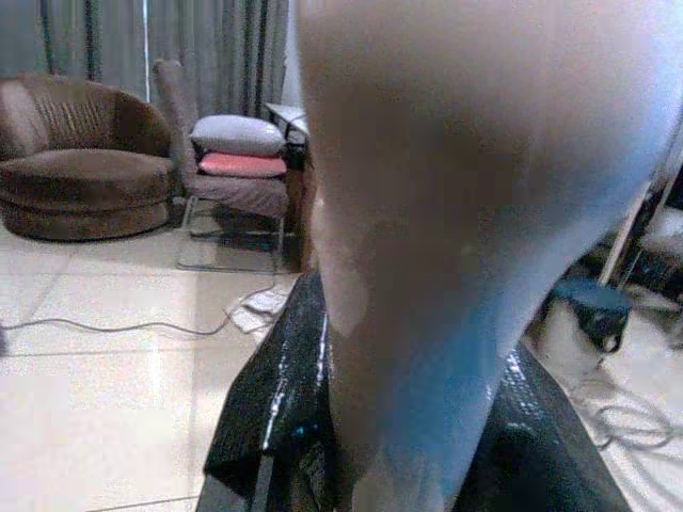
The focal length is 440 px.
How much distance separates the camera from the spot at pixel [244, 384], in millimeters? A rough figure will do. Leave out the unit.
64

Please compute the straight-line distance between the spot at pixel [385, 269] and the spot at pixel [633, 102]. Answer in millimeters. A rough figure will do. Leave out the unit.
39

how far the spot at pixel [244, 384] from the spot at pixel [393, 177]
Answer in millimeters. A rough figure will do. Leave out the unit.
37

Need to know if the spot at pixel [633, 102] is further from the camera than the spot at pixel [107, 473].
No

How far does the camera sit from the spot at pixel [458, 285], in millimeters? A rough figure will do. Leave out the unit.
60

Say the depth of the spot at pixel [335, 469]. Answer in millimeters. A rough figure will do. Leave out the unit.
63

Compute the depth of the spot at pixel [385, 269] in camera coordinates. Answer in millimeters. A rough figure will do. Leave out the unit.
62

